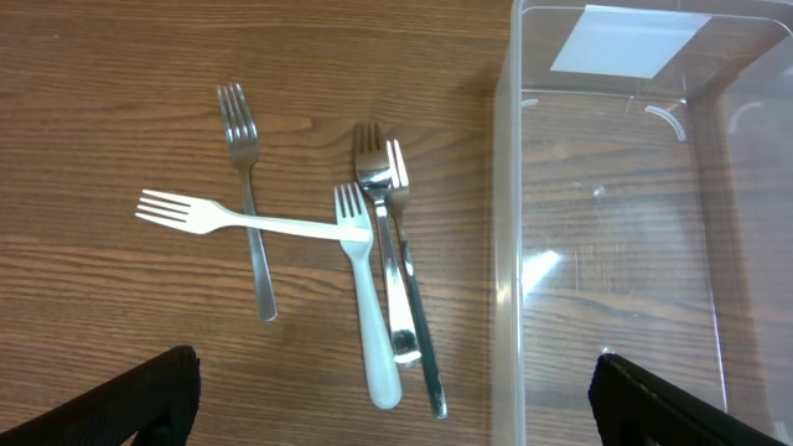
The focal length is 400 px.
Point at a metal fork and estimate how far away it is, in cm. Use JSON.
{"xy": [373, 169], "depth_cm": 30.8}
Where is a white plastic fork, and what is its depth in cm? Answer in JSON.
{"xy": [196, 216], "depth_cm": 30.5}
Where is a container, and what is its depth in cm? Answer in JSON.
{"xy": [642, 128], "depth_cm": 32.7}
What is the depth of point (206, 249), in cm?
30.3
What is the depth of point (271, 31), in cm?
35.0
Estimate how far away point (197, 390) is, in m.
0.097
